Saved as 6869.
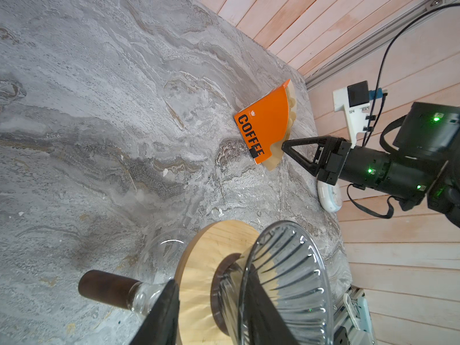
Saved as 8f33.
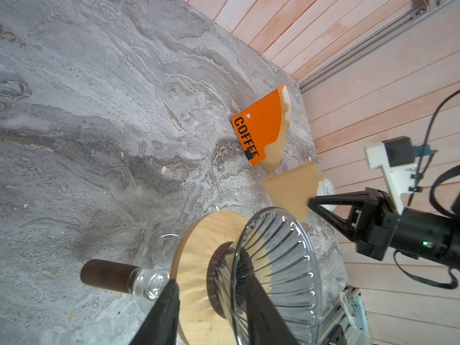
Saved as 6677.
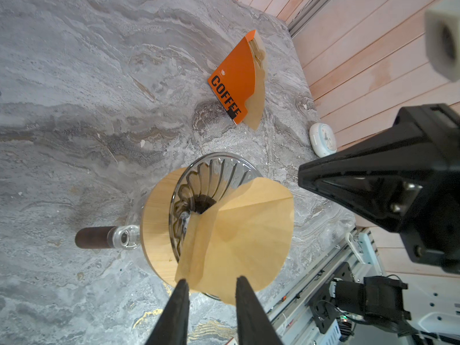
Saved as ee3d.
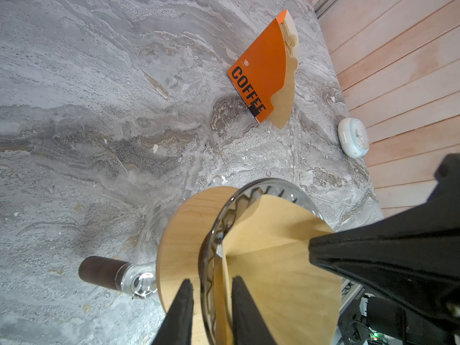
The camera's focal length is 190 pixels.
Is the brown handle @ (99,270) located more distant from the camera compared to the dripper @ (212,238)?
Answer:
Yes.
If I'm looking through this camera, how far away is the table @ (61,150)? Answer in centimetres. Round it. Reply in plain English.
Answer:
The depth is 21 cm.
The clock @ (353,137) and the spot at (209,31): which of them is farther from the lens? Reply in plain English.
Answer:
That's the clock @ (353,137).
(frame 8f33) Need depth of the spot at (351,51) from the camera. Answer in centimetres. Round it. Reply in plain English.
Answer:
I'd say 72 cm.
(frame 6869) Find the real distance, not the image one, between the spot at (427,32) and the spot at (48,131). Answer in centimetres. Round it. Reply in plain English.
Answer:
Around 92 cm, point to point.
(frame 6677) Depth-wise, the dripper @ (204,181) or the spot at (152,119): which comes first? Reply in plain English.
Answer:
Closer: the dripper @ (204,181)
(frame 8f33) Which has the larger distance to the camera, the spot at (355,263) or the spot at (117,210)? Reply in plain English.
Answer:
It's the spot at (355,263).
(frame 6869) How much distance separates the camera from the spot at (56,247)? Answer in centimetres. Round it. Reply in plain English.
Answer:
The depth is 18 cm.
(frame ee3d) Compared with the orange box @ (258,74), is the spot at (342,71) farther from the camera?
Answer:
Yes.
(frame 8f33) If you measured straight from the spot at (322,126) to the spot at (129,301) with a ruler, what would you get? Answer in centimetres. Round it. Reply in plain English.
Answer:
About 81 cm apart.
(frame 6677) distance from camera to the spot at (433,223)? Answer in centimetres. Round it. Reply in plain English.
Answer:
Looks like 14 cm.
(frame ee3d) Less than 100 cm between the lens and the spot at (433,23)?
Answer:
Yes.
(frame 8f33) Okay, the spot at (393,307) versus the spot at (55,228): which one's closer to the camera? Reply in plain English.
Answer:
Should be the spot at (55,228).
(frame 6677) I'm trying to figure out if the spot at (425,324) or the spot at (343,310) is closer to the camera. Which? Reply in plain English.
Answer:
The nearer one is the spot at (425,324).
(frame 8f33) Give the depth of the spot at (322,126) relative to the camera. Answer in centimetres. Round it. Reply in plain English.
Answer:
That's 80 cm.
